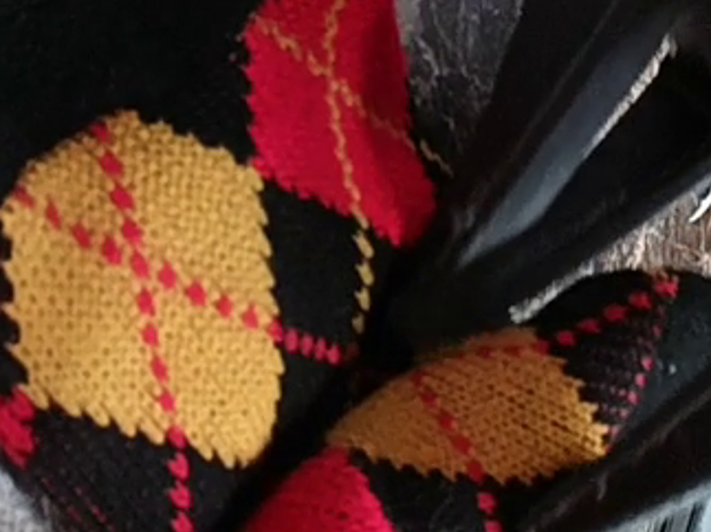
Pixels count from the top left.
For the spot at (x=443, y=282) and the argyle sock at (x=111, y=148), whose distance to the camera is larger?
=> spot at (x=443, y=282)
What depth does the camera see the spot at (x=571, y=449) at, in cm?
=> 8.8
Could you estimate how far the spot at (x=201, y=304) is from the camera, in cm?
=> 7.8
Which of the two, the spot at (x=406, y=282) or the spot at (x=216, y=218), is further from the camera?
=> spot at (x=406, y=282)
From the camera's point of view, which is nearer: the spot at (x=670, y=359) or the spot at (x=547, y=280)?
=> spot at (x=670, y=359)
